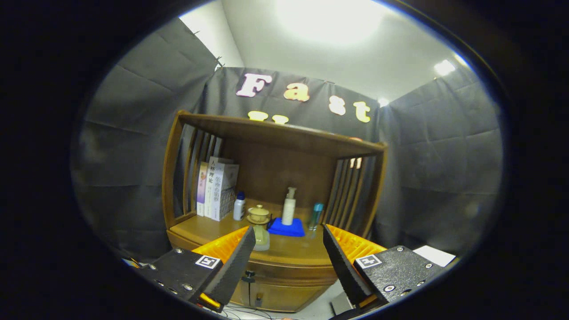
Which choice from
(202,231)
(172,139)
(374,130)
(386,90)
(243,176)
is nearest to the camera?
(172,139)

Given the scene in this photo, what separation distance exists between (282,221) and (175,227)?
41.2 centimetres

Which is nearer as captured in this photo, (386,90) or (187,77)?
(187,77)

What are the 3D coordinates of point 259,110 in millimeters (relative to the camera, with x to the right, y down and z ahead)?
(-231, -501, 1067)

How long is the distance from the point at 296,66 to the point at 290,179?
2078 millimetres

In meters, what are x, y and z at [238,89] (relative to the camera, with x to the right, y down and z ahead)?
(-0.431, -0.761, 1.040)

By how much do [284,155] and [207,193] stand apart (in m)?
0.373

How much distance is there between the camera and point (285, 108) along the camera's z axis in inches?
42.81

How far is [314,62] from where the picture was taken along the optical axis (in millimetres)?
1608

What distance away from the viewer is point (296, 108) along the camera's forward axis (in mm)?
1094

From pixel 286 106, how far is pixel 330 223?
1006 millimetres

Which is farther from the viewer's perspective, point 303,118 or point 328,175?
point 303,118

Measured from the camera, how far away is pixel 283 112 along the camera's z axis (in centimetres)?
108.4

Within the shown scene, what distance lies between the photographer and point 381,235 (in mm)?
825

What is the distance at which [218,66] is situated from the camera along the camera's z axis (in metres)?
1.005

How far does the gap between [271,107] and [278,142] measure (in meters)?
0.745

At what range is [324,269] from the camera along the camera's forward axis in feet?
0.936

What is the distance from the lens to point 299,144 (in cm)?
46.6

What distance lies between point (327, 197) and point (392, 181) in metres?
0.661

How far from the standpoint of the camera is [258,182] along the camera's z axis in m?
0.644

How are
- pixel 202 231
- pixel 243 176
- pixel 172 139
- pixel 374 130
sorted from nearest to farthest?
pixel 172 139 → pixel 202 231 → pixel 243 176 → pixel 374 130

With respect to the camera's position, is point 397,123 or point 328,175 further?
point 397,123

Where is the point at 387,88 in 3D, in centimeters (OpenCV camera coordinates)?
(140.1, -125.5, 140.9)
